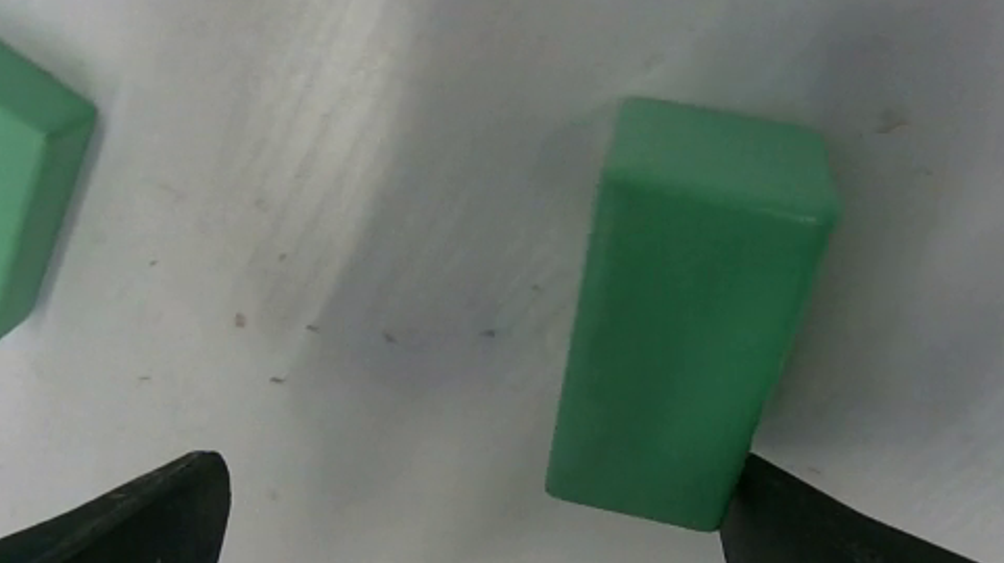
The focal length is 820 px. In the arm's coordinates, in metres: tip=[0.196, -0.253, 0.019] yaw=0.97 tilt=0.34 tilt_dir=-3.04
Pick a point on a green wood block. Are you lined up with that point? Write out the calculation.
Green wood block: at (694, 317)
Going straight down, the gripper lands at: (491, 432)
Offset right in the picture ~ 0.034 m
Offset up in the picture ~ 0.048 m
Picture right, in the arm's axes = (cos(yaw), sin(yaw)) = (cos(0.97), sin(0.97)) = (0.565, 0.825)
Picture up, in the arm's axes = (-sin(yaw), cos(yaw)) = (-0.825, 0.565)
Move = offset right * picture right + offset up * picture up = 0.034 * (0.565, 0.825) + 0.048 * (-0.825, 0.565) = (-0.020, 0.055) m
Goal = tip + move = (0.196, -0.253) + (-0.020, 0.055) = (0.176, -0.198) m
Distance to move = sqrt((-0.020)**2 + 0.055**2) = 0.059 m
Lined up (within 0.02 m)? 0.059 >= 0.02, so no
